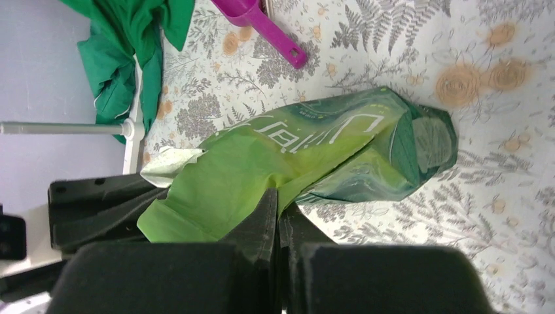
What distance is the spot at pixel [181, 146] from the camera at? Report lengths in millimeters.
633

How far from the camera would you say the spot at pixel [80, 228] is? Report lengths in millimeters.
256

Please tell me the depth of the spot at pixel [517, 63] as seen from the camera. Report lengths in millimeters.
263

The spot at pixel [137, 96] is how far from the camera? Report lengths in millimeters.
671

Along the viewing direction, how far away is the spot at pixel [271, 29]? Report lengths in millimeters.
401

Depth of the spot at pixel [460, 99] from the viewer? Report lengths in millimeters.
294

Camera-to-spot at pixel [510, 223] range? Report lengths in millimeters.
279

